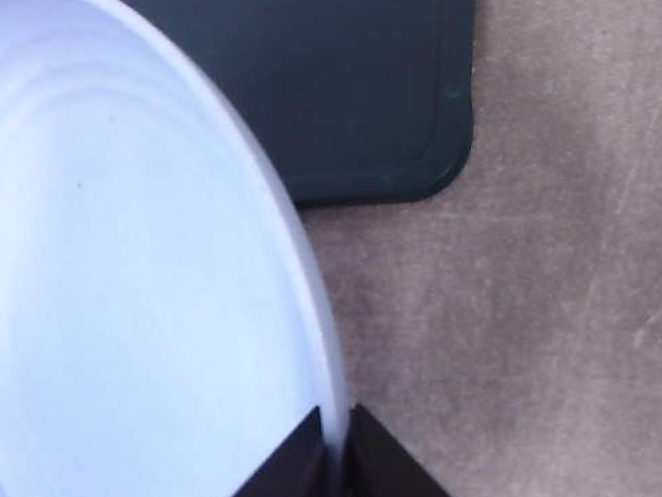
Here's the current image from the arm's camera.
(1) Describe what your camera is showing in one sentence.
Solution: A large, pale, smooth round-edged item that looks like a plate or bowl fills the left side, with a dark, round-cornered flat object behind it on a mottled grey-brown surface, and black gripper tips at the bottom.
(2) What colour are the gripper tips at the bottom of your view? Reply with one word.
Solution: Black
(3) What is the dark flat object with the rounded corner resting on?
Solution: It is resting on a mottled grey-brown surface.
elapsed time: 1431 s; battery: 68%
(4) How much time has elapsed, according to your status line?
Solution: 1431 seconds have elapsed.
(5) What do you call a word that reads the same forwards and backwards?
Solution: A palindrome
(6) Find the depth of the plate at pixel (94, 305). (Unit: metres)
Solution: 0.183 meters.
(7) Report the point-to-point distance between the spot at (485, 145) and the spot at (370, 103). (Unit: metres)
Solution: 0.051 meters.
